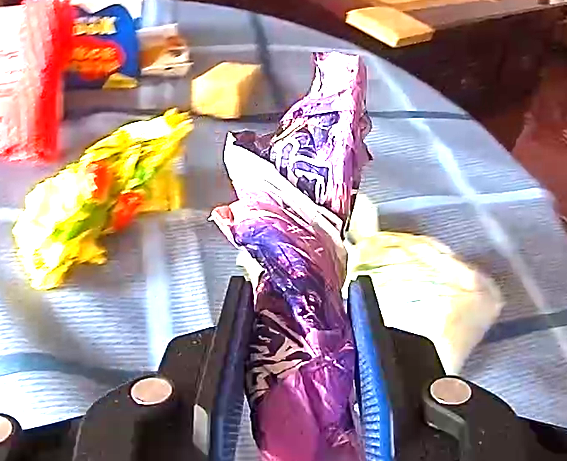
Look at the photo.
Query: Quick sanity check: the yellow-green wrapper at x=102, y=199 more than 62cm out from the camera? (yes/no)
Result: no
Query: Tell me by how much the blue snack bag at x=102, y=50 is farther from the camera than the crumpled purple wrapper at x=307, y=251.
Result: Seen from the camera, the blue snack bag at x=102, y=50 lies further off than the crumpled purple wrapper at x=307, y=251 by about 24.7cm.
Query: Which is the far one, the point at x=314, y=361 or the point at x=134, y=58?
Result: Of the point at x=314, y=361 and the point at x=134, y=58, the camera is farther from the point at x=134, y=58.
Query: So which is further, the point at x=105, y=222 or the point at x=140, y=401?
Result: In terms of distance to the camera, between the point at x=105, y=222 and the point at x=140, y=401 the larger belongs to the point at x=105, y=222.
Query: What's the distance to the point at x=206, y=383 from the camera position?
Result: In this image, the depth of the point at x=206, y=383 is roughly 8.2cm.
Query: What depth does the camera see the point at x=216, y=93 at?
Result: The image puts the point at x=216, y=93 at a depth of 34.2cm.
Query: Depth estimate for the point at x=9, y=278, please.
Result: From where the picture was taken, the point at x=9, y=278 is about 24.2cm away.
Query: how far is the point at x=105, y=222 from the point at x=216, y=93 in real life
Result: Going straight from the point at x=216, y=93 to the point at x=105, y=222 covers 12.5cm.
